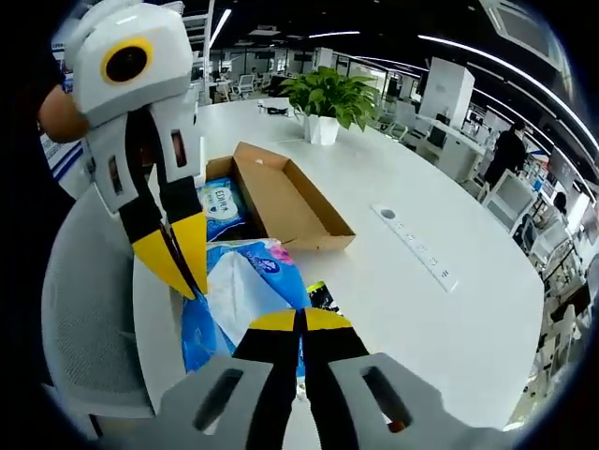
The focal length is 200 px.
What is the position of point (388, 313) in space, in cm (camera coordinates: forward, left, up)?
(28.7, -15.0, -15.5)

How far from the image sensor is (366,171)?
63.4 centimetres

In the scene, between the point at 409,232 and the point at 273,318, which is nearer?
the point at 273,318

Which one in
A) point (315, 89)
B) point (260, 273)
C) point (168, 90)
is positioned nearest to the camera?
point (168, 90)

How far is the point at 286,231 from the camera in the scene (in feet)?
1.02

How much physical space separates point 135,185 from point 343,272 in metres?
0.33

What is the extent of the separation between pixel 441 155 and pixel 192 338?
338.5 centimetres

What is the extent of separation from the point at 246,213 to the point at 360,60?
7210 mm

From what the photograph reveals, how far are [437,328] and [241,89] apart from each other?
6059 mm

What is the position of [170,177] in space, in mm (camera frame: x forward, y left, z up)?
(93, 74, 25)

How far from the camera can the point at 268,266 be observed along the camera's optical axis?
14.3cm

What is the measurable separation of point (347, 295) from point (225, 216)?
276 mm

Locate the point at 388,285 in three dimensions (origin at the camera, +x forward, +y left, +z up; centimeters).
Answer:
(32.7, -16.3, -11.7)

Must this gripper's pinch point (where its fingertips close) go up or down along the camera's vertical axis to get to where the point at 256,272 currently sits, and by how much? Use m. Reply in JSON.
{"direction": "up", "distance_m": 0.019}

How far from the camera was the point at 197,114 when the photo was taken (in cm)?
112.3

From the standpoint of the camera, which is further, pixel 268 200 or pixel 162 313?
pixel 268 200

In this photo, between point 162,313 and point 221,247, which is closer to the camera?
point 221,247

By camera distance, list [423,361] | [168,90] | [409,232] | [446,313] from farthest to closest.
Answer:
[409,232], [446,313], [423,361], [168,90]

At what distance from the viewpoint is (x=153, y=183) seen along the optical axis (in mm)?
493

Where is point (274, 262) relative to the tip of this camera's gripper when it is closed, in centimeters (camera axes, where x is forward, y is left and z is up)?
(1.9, 3.1, 2.5)

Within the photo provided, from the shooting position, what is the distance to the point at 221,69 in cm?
479.4

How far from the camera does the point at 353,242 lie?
399 mm

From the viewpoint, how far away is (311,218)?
402 millimetres

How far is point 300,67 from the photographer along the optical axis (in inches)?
212.30

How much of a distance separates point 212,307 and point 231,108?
152.0cm

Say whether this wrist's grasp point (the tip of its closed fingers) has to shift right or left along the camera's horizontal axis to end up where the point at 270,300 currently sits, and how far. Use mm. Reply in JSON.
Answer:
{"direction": "left", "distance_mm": 32}

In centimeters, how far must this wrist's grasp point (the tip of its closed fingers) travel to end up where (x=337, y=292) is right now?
20.2
